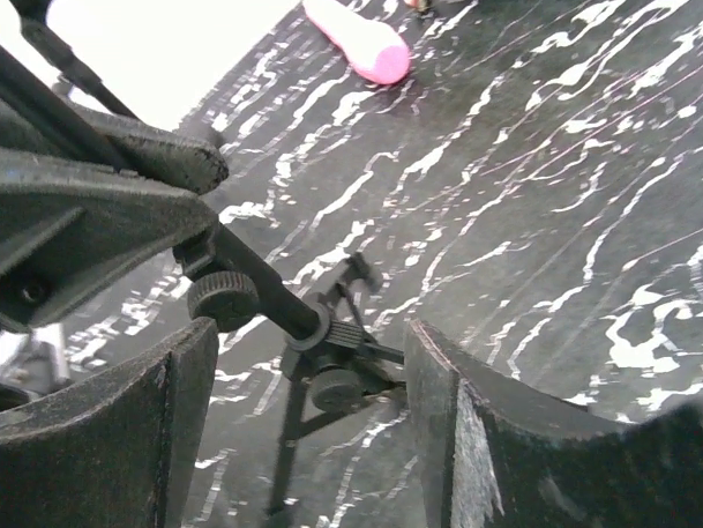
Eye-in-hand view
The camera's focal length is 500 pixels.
Find the distance between point (380, 325) and the camera. Tell me briefly.
Answer:
I'd estimate 306 millimeters.
400 millimeters — is point (591, 113) closer than that to the camera? Write 1 for yes and 0 for no.
Answer:
1
What's the range from the camera to point (215, 290)? Tell me briefly.
Answer:
That's 149 millimeters.
How far from the camera would you say point (391, 404) is? Tell me briefly.
Answer:
It's about 274 millimeters away.
Give the depth of point (239, 136) relative to the camera. Tell me briefly.
Answer:
523 millimeters from the camera.
